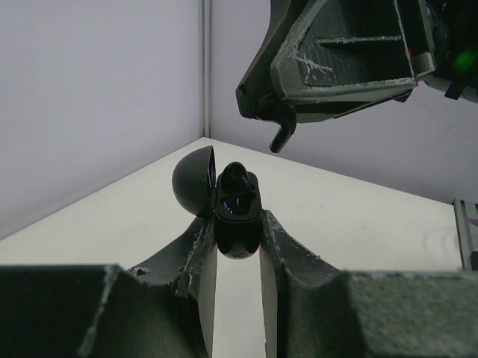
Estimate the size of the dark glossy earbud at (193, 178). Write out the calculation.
True size ~ 2.9 cm
Opposite edges: (193, 151), (193, 214)
Apparent size = 214 - 151 = 63 px
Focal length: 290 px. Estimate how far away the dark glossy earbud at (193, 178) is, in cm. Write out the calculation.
Depth = focal length * true size / apparent size = 290 * 2.9 / 63 = 13.3 cm
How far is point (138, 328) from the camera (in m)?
0.047
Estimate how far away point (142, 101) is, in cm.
71.8
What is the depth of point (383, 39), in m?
0.137
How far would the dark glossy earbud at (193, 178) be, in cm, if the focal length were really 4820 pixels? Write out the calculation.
Depth = focal length * true size / apparent size = 4820 * 2.9 / 63 = 221.9 cm
